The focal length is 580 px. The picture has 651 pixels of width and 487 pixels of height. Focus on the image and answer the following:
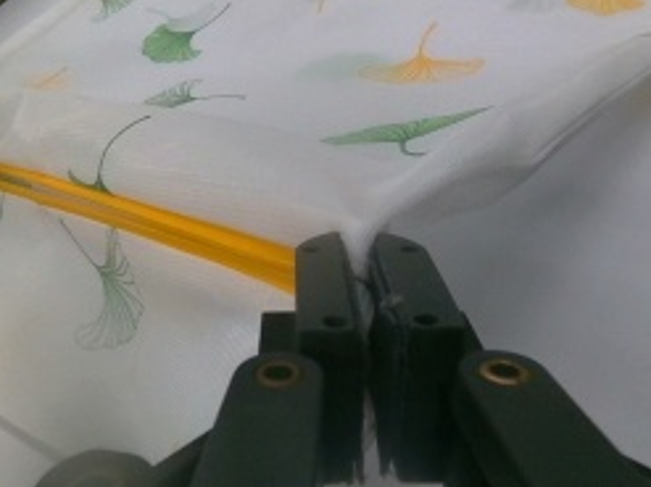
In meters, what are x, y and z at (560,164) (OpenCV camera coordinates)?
(0.089, -0.030, 0.220)

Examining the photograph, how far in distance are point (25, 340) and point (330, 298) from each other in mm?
197

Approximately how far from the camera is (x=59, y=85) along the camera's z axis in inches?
13.92

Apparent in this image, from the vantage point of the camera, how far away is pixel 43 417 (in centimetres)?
21.0

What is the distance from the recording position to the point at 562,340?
0.180m

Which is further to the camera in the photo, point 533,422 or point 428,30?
point 428,30

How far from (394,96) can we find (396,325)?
0.204m

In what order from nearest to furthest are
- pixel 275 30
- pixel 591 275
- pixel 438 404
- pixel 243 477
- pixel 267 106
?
pixel 243 477, pixel 438 404, pixel 591 275, pixel 267 106, pixel 275 30

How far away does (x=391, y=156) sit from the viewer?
9.55 inches

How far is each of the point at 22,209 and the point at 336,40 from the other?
7.20 inches

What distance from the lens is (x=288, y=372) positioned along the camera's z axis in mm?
73

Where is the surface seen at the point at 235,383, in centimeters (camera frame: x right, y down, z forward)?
(-1.1, 1.7, 7.0)

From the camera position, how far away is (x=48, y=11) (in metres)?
0.428

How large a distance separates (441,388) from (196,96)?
0.867 ft

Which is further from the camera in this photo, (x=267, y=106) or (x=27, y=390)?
(x=267, y=106)

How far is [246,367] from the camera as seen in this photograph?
7.3cm

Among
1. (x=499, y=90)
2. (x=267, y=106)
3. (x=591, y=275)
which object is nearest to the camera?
(x=591, y=275)

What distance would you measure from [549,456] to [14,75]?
0.420 metres

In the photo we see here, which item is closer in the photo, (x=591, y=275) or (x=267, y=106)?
(x=591, y=275)

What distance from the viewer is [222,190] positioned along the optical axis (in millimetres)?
173

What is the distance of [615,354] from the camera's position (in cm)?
17.4

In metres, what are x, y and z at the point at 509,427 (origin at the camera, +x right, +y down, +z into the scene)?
(0.020, 0.020, 0.061)
